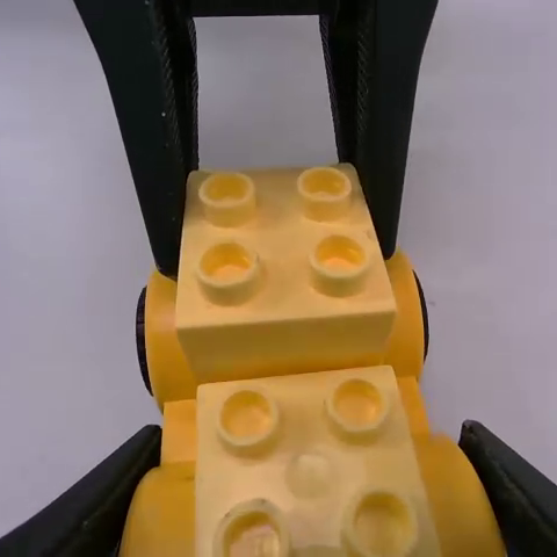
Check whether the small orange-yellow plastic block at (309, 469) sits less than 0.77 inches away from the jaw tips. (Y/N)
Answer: N
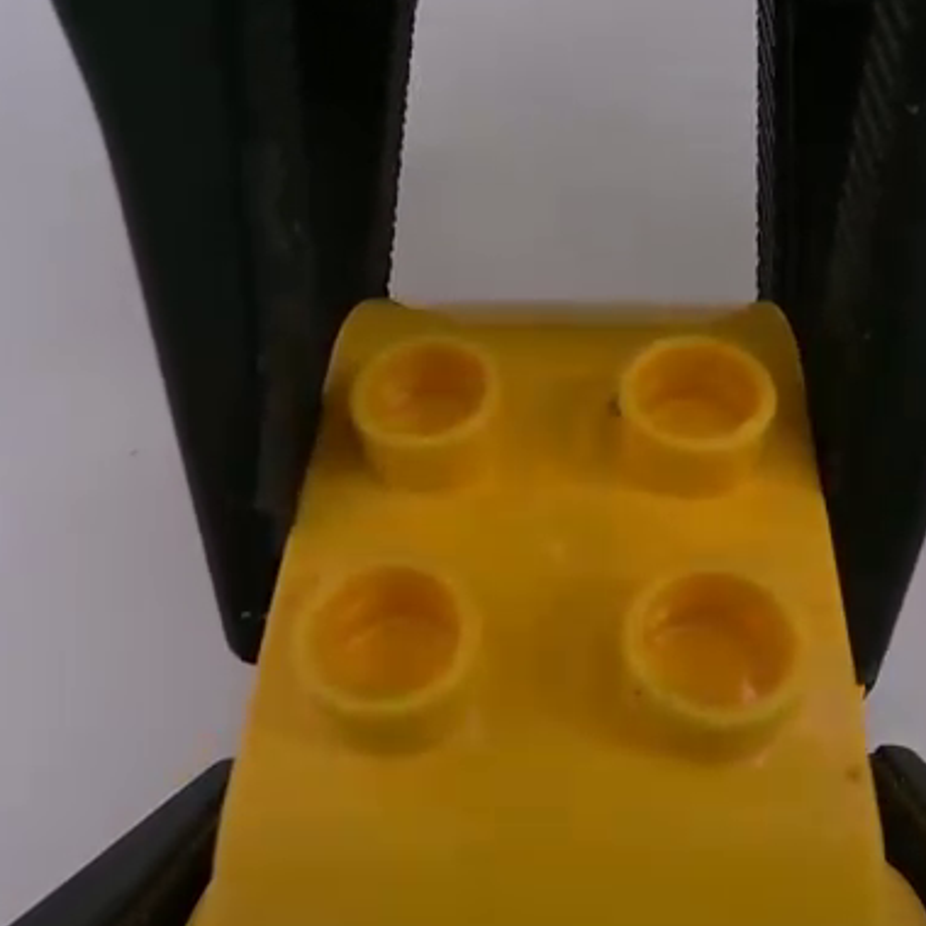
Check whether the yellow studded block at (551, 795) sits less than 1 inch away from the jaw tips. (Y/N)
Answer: N
